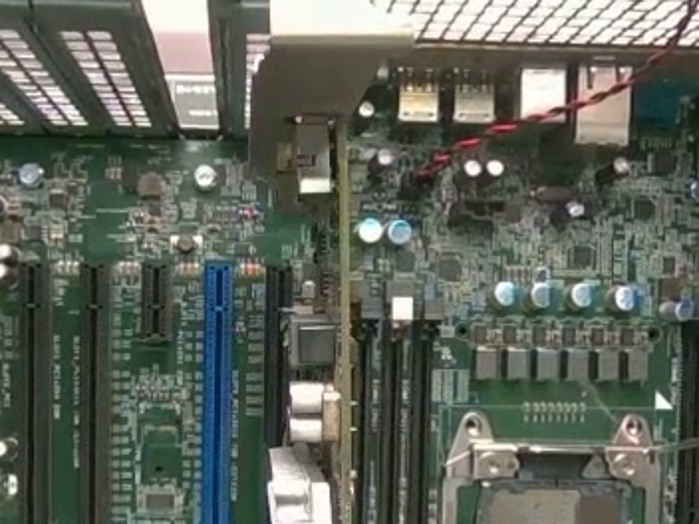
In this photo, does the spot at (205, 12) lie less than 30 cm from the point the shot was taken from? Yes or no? yes
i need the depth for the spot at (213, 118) 24.3 cm
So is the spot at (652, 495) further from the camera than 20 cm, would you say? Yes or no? yes
